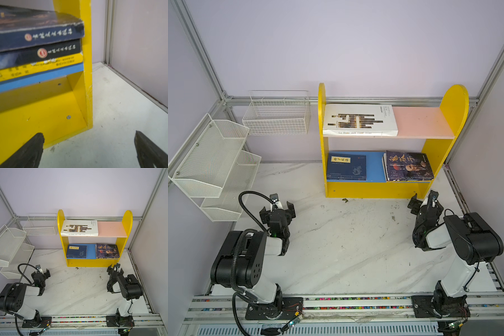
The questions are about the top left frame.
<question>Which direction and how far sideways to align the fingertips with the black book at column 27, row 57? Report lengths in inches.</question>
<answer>Roughly 2.1 inches to the left.</answer>
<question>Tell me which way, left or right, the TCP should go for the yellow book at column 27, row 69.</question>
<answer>Left, I think.</answer>
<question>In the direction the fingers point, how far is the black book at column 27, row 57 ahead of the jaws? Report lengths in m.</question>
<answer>Approx. 0.025 metres.</answer>
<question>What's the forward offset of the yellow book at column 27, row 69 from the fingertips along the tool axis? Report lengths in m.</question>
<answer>About 0.026 metres along the axis.</answer>
